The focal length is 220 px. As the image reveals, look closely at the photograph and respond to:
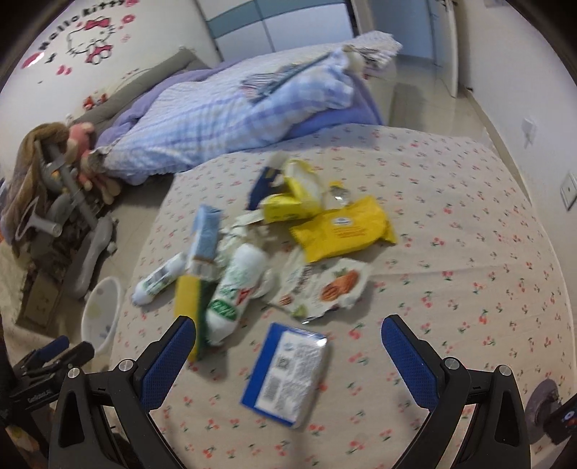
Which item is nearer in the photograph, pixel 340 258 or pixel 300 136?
pixel 340 258

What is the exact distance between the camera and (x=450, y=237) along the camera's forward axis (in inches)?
9.09

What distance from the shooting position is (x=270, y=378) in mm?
179

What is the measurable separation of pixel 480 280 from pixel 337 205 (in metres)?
0.218

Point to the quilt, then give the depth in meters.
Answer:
(234, 115), 0.434 meters

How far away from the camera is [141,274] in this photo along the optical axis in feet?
1.141

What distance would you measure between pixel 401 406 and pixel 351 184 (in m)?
0.300

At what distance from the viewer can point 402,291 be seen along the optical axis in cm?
21.7

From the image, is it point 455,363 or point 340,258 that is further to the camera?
point 340,258

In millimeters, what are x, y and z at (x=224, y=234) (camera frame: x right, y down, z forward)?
(-84, -25, 276)

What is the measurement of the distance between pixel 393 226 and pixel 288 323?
176 millimetres

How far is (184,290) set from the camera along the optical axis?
21.7cm

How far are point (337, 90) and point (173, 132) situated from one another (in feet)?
1.851

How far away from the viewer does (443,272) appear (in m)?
0.213

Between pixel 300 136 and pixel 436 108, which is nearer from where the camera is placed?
pixel 300 136

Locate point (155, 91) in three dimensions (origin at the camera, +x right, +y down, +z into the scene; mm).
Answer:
(-978, -1177, 1067)

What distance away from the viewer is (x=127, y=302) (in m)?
0.325

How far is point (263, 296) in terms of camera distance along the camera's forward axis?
0.254m
